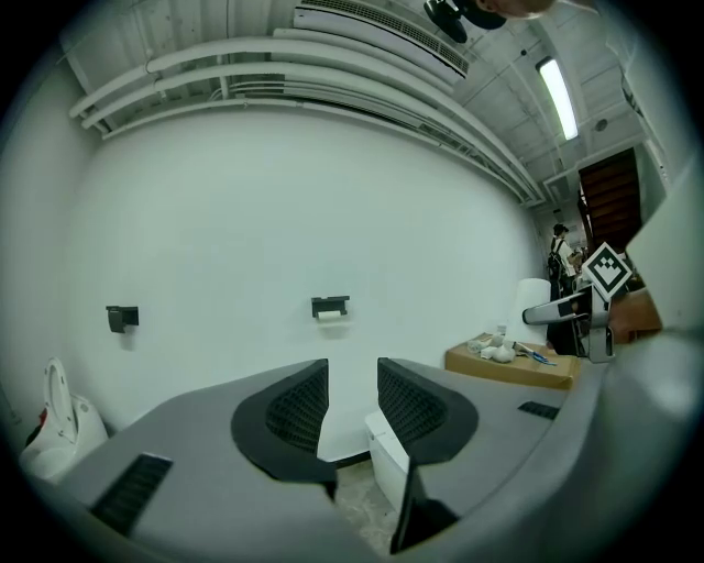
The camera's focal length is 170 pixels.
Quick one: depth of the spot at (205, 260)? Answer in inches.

27.4 inches from the camera.

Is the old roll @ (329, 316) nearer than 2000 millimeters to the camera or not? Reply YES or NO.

YES

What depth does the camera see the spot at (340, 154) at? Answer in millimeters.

It's roughly 1016 millimeters from the lens.

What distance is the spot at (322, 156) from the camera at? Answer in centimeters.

The spot at (322, 156) sits about 97.0 centimeters away.

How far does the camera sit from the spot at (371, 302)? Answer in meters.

Close to 0.973 meters.

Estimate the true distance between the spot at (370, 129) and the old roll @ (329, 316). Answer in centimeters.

Approximately 154.4 centimeters.

